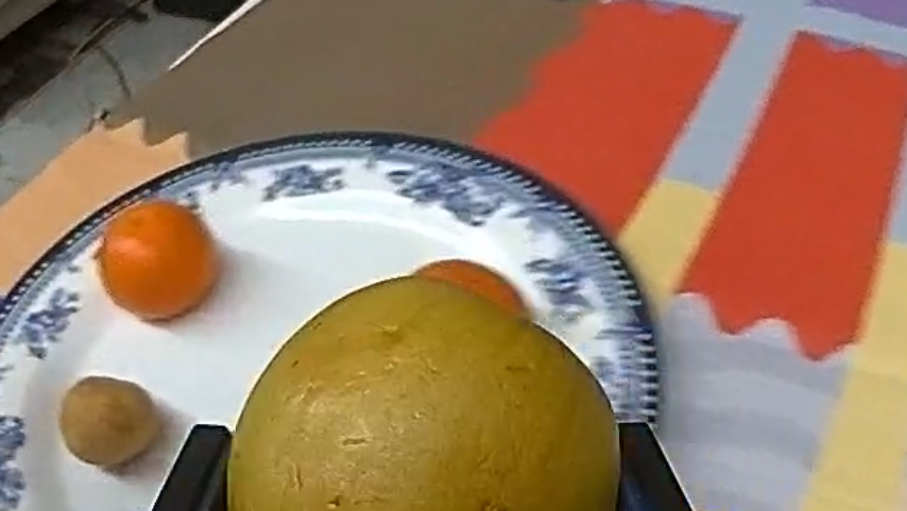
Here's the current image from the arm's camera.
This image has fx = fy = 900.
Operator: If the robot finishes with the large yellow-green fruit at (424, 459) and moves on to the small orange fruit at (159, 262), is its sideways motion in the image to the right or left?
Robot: left
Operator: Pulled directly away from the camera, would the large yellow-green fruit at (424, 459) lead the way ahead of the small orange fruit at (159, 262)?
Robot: no
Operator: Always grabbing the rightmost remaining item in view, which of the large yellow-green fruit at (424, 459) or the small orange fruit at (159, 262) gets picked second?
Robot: the small orange fruit
